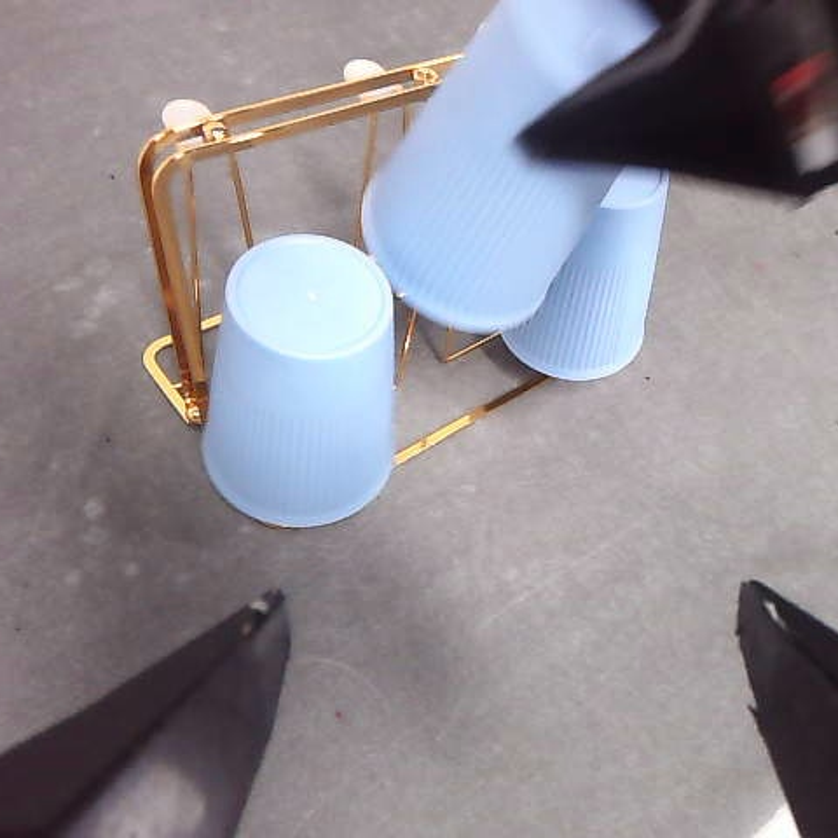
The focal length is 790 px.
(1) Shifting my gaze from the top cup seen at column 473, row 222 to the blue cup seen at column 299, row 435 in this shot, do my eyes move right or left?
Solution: Left.
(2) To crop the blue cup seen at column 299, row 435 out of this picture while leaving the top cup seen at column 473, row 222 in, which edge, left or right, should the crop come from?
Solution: Left.
